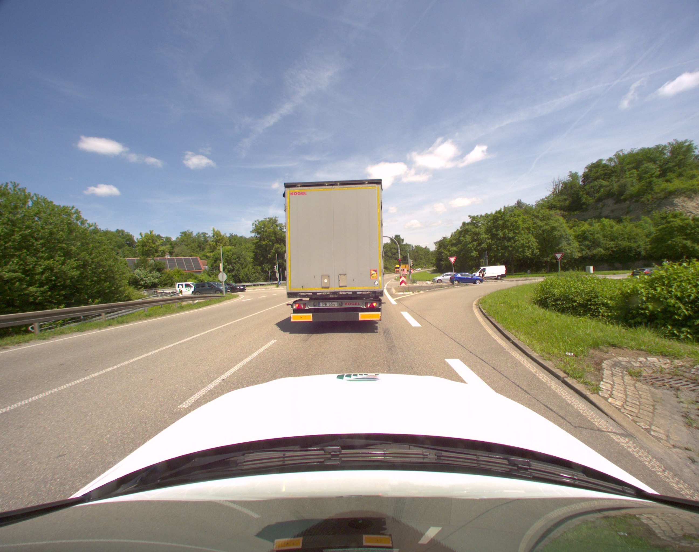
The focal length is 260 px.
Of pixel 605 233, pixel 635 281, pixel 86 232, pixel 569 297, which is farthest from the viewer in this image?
pixel 605 233

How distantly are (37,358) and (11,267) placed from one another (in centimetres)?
1214

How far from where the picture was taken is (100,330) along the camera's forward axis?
850cm

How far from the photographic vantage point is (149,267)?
160ft

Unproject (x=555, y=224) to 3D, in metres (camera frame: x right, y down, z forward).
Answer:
(34.54, -8.48, 44.86)

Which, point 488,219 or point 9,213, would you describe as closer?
point 9,213

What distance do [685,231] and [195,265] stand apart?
94582 mm

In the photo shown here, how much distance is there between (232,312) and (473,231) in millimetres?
48523

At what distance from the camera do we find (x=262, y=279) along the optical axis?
5514 cm

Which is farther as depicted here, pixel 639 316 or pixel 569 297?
pixel 569 297

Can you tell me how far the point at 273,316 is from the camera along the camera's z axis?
10390mm

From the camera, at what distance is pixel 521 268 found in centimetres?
6715

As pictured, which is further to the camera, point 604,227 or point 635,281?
point 604,227

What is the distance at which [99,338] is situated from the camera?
278 inches

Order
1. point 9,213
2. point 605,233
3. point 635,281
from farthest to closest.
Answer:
point 605,233, point 9,213, point 635,281

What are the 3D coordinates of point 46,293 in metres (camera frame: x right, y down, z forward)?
(-16.91, 1.04, 14.38)

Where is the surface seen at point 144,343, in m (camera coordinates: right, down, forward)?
(-5.10, 1.67, 6.38)

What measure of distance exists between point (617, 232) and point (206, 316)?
76.5 meters

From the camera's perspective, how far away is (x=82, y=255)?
14.6m

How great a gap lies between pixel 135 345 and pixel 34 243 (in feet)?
45.6

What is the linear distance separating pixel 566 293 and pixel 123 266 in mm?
25263

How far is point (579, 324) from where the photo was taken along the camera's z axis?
5799mm

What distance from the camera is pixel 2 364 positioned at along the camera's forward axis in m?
4.97
